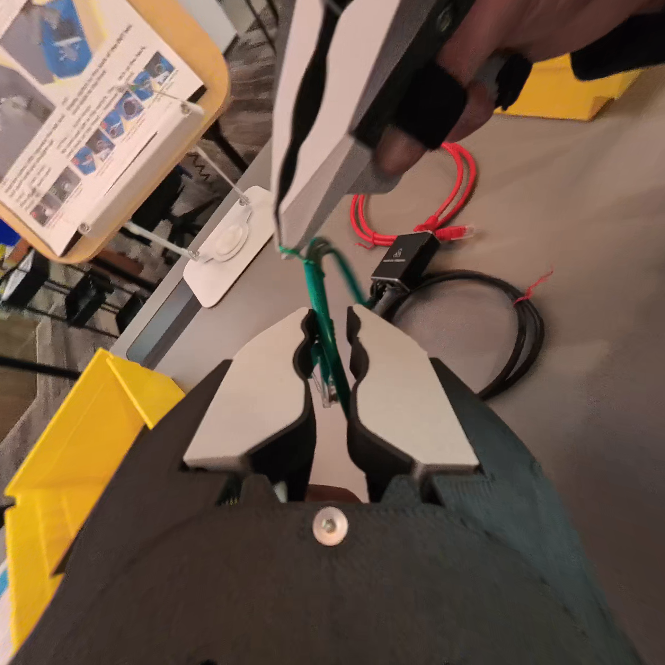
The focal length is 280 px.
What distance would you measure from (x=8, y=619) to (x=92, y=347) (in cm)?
239.5

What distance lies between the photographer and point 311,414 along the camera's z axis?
7.6cm

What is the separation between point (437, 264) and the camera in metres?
0.292

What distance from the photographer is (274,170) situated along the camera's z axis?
0.427 ft

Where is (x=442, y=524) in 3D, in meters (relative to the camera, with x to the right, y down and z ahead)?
(0.019, 0.034, 0.049)

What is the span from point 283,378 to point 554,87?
375 millimetres

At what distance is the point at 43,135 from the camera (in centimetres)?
33.8

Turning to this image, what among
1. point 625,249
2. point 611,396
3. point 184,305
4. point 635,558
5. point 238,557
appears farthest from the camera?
point 184,305

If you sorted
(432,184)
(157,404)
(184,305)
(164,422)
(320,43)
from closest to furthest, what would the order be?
(164,422), (320,43), (157,404), (432,184), (184,305)

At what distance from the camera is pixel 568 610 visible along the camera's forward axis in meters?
0.040

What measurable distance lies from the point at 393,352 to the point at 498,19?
0.382 feet

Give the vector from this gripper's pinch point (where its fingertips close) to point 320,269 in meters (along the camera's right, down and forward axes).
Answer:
(-0.006, -0.022, 0.000)

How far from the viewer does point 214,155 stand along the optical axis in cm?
263.9

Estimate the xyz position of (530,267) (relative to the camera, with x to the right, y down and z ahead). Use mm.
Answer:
(175, -57, 247)

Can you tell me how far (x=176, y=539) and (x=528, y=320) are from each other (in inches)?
10.55

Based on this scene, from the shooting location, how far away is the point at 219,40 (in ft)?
11.521

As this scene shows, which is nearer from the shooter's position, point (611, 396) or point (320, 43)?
point (320, 43)

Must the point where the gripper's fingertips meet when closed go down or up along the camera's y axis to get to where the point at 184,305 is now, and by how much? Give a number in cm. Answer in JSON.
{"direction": "up", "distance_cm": 3.8}

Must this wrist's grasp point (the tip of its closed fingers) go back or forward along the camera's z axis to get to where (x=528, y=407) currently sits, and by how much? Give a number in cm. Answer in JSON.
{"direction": "forward", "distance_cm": 6.9}

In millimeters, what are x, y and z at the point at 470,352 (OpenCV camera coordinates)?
(121, 18, 245)

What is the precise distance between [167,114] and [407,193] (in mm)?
298

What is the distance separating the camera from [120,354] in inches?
21.97

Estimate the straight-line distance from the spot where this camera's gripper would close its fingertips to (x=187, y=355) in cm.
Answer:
38.5

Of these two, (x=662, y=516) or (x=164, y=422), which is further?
(x=662, y=516)

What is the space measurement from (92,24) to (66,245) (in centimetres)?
25.0

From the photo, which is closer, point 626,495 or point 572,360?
point 626,495

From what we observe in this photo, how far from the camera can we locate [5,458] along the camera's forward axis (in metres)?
2.365
